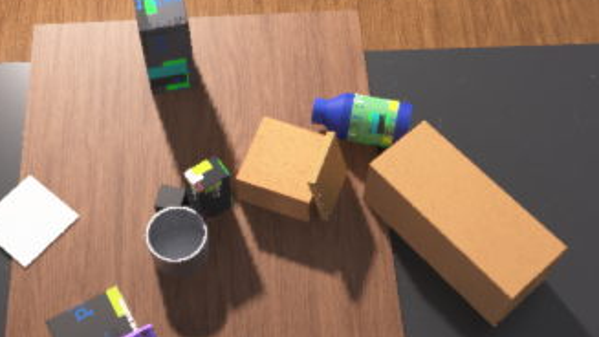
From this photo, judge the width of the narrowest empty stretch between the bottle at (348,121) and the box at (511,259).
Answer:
0.9 cm.
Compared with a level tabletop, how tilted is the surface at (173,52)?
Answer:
90 deg.
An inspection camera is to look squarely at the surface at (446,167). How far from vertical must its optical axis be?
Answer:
0 deg.
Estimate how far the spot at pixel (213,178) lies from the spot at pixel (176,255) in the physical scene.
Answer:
10.0 cm.
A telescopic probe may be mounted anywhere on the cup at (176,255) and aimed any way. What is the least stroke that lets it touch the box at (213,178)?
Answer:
1.0 cm.
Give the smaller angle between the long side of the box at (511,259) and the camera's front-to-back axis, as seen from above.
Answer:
45 deg.
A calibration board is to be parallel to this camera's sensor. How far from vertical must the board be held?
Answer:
61 deg.
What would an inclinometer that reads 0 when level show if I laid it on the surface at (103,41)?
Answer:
0 deg.
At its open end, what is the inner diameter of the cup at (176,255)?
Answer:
6.0 cm.
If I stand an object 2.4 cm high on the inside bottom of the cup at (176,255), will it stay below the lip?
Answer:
Yes.
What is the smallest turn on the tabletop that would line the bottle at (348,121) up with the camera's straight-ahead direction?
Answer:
82 deg.
